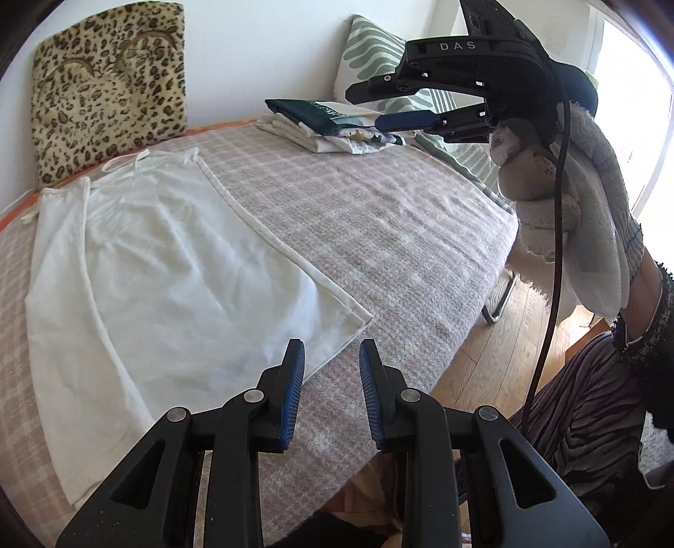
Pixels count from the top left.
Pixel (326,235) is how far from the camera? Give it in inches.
approx. 10.5 in
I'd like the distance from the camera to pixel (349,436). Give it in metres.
approx. 0.141 m
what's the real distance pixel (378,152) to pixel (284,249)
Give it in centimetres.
approx. 39.5 cm
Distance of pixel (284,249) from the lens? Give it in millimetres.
approx. 234 mm
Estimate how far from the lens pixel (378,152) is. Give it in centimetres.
approx. 50.8 cm
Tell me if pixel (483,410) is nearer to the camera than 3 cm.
no
